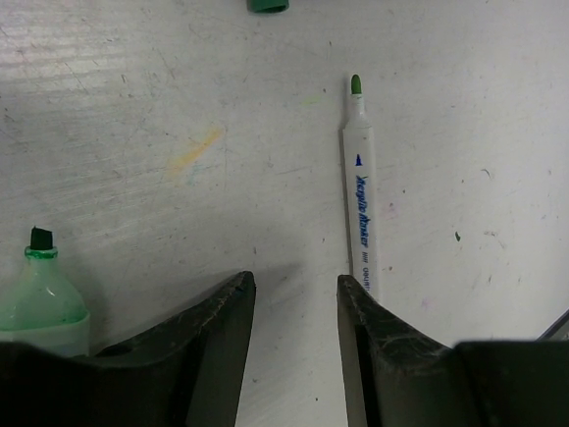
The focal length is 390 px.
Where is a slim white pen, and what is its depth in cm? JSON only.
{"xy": [358, 139], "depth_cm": 16.5}
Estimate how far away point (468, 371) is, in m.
0.033
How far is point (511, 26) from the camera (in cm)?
22.2
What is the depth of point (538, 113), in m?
0.266
